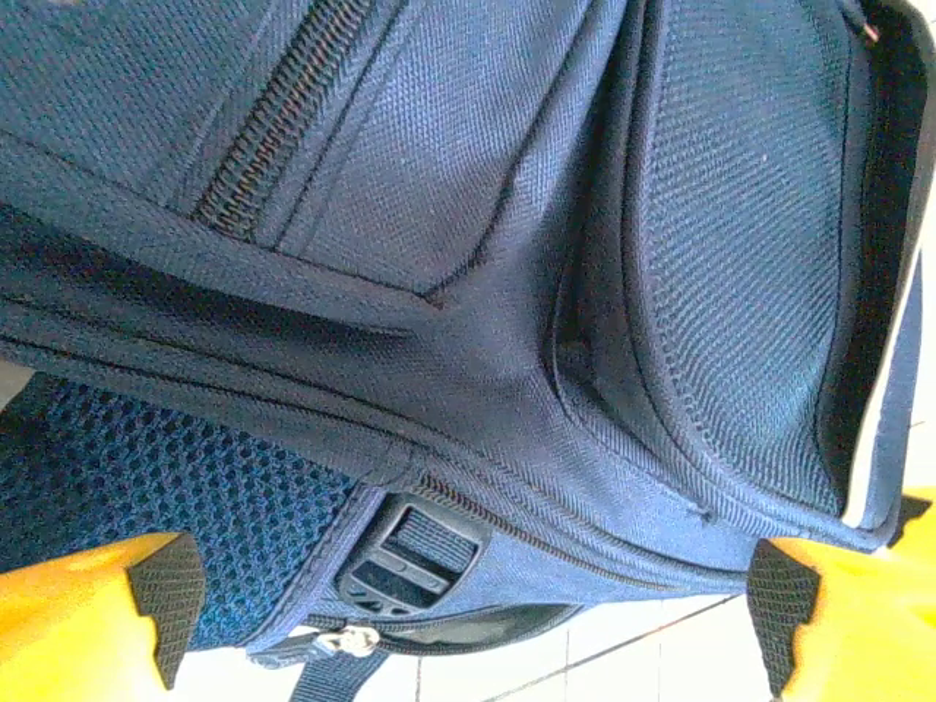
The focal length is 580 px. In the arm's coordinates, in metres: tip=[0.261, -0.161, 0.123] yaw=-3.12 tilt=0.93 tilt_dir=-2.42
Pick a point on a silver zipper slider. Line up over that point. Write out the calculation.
Silver zipper slider: at (359, 642)
Going straight down, the gripper lands at: (318, 523)
Offset right in the image ≈ 0.027 m
Offset up in the image ≈ -0.040 m
Image right, in the arm's axes = (cos(yaw), sin(yaw)) = (cos(-3.12), sin(-3.12)) = (-1.000, -0.022)
Image up, in the arm's axes = (-sin(yaw), cos(yaw)) = (0.022, -1.000)
Move = offset right × image right + offset up × image up = 0.027 × (-1.000, -0.022) + (-0.040) × (0.022, -1.000) = (-0.028, 0.039) m
New position = tip + move = (0.261, -0.161) + (-0.028, 0.039) = (0.233, -0.122) m
Length of the move = √((-0.028)² + 0.039²) = 0.048 m
Lined up before moving (within 0.02 m)? 0.048 ≥ 0.02, so no
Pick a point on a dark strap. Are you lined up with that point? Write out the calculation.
Dark strap: at (332, 679)
Going straight down, the gripper lands at: (318, 523)
Offset right in the image ≈ 0.045 m
Offset up in the image ≈ -0.068 m
Image right, in the arm's axes = (cos(yaw), sin(yaw)) = (cos(-3.12), sin(-3.12)) = (-1.000, -0.022)
Image up, in the arm's axes = (-sin(yaw), cos(yaw)) = (0.022, -1.000)
Move = offset right × image right + offset up × image up = 0.045 × (-1.000, -0.022) + (-0.068) × (0.022, -1.000) = (-0.046, 0.067) m
New position = tip + move = (0.261, -0.161) + (-0.046, 0.067) = (0.215, -0.094) m
Length of the move = √((-0.046)² + 0.067²) = 0.081 m
Lined up (within 0.02 m)? 0.081 ≥ 0.02, so no
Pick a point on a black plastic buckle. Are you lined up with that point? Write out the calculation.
Black plastic buckle: at (420, 547)
Going straight down, the gripper lands at: (318, 523)
Offset right in the image ≈ 0.028 m
Offset up in the image ≈ -0.010 m
Image right, in the arm's axes = (cos(yaw), sin(yaw)) = (cos(-3.12), sin(-3.12)) = (-1.000, -0.022)
Image up, in the arm's axes = (-sin(yaw), cos(yaw)) = (0.022, -1.000)
Move = offset right × image right + offset up × image up = 0.028 × (-1.000, -0.022) + (-0.010) × (0.022, -1.000) = (-0.028, 0.009) m
New position = tip + move = (0.261, -0.161) + (-0.028, 0.009) = (0.233, -0.152) m
Length of the move = √((-0.028)² + 0.009²) = 0.029 m
Lined up (within 0.02 m)? 0.029 ≥ 0.02, so no
